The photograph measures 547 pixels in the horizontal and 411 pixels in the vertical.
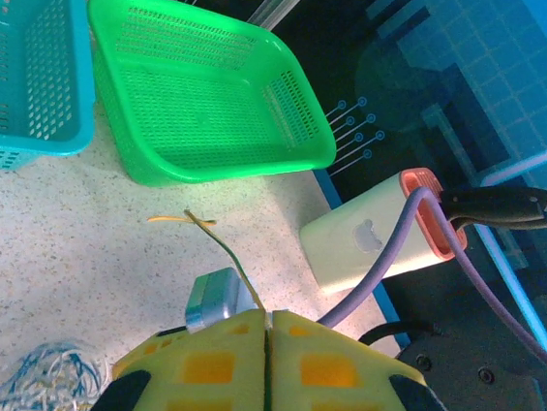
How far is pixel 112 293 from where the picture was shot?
15.44 inches

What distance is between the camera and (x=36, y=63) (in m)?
0.395

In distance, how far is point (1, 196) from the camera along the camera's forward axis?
356 millimetres

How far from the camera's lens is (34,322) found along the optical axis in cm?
33.6

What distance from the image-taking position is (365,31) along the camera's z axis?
2.243 ft

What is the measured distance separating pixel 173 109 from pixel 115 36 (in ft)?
0.398

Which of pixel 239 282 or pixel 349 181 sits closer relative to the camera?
pixel 239 282

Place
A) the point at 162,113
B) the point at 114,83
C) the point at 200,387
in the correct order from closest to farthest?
the point at 200,387, the point at 114,83, the point at 162,113

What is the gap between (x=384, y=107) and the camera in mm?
687

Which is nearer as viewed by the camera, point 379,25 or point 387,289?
point 379,25

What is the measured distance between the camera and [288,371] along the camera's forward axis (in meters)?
0.065

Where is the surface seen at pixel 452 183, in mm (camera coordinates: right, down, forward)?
(302, -37, 640)

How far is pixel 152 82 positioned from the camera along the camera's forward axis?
542 millimetres

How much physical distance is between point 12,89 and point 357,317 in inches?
23.21

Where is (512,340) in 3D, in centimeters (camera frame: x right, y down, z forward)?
(39.1, 22.1, 62.8)

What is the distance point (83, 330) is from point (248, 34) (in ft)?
1.622

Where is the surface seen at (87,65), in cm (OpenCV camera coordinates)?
(-18.1, -13.6, 35.6)

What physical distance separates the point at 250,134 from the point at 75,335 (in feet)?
1.342

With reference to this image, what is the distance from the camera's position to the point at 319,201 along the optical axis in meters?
0.713

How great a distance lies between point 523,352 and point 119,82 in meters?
0.711

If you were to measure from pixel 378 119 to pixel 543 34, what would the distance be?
0.874 ft

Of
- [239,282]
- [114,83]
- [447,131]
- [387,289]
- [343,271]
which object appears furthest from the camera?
[387,289]

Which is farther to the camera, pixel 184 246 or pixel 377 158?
pixel 377 158
